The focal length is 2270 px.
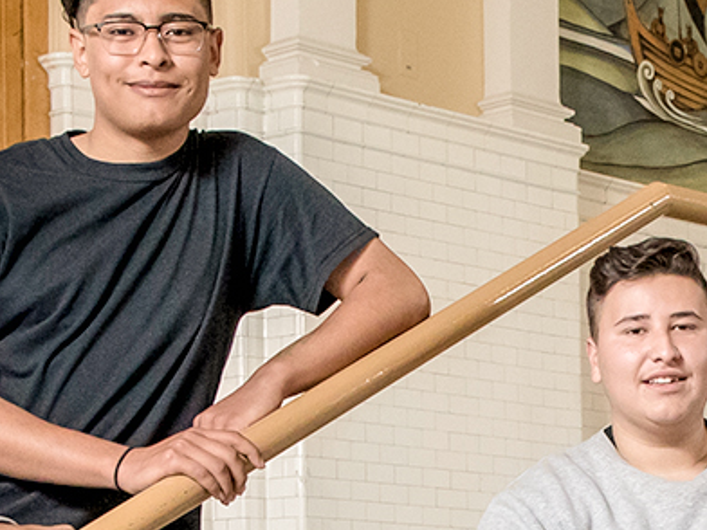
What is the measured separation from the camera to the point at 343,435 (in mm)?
5123

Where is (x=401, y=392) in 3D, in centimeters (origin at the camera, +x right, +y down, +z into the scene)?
(11, 29, 526)

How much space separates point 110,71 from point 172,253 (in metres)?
0.18

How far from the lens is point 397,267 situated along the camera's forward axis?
2439 mm

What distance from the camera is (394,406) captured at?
17.2 ft

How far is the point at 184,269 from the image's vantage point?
2.28 meters

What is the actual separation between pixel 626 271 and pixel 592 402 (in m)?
3.43

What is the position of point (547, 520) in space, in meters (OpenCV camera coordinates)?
(0.19, 0.26, 2.31)

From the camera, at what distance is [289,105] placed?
513 cm

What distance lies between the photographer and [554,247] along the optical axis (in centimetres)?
257

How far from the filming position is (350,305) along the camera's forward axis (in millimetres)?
2389

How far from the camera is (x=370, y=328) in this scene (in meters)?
2.38

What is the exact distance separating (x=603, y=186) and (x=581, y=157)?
0.44ft

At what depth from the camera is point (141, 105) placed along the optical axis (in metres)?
2.26

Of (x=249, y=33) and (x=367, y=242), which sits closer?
(x=367, y=242)

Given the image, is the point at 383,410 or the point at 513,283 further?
the point at 383,410

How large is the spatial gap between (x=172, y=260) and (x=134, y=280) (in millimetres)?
40

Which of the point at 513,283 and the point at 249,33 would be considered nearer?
the point at 513,283

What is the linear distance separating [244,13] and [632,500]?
3020 millimetres

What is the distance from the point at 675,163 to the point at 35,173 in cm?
407

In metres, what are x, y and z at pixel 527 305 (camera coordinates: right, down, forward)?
(0.42, 0.10, 5.51)
